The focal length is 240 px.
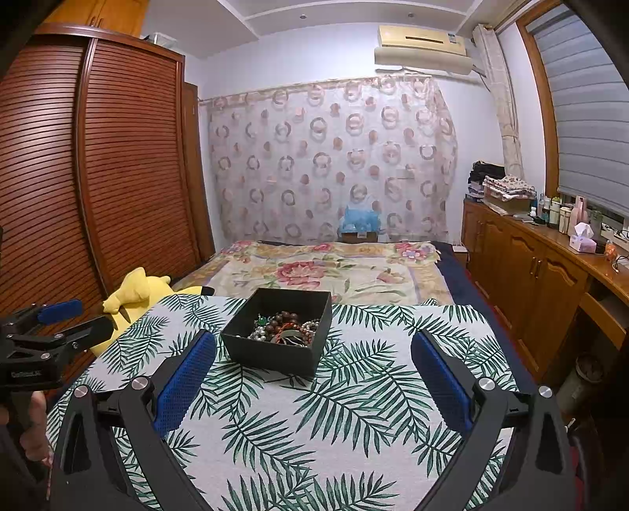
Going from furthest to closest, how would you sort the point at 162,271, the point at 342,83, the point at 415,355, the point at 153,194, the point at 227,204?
1. the point at 227,204
2. the point at 342,83
3. the point at 162,271
4. the point at 153,194
5. the point at 415,355

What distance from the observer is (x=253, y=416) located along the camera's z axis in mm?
239

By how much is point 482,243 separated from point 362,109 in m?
1.497

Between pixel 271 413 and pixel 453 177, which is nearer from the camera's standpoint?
pixel 271 413

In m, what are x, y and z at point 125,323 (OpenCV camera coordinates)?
(-0.595, 0.186, 0.587)

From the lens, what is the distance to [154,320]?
0.427 metres

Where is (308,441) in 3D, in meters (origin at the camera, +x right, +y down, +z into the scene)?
(-0.005, 0.187, 0.208)

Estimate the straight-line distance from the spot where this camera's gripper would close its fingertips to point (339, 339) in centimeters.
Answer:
24.4

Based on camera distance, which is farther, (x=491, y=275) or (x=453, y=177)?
(x=453, y=177)

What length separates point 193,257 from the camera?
4.571ft

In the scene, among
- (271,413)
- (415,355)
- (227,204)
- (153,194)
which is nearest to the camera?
(415,355)

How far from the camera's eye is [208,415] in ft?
0.777

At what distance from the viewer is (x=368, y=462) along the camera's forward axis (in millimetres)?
176

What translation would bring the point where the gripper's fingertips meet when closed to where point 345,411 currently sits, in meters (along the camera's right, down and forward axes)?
(0.036, 0.131, 0.110)

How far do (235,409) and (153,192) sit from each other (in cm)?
120.5

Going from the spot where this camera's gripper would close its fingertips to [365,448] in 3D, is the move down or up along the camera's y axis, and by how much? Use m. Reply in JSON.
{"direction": "down", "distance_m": 0.151}

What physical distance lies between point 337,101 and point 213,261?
5.457ft

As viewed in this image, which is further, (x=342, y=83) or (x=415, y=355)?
(x=342, y=83)

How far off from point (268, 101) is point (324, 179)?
93.4 centimetres

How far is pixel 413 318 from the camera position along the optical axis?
1.243ft

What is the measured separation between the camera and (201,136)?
80.60 inches

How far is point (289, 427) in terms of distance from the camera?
0.738 feet

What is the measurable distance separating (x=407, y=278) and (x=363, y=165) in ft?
4.158

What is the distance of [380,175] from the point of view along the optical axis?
1.963m

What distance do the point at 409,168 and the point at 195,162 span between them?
1979 millimetres

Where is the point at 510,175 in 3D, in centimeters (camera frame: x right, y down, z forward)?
(155.0, -70.3, 133.5)

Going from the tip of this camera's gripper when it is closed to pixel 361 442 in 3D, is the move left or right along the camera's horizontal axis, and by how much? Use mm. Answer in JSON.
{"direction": "right", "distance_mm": 50}
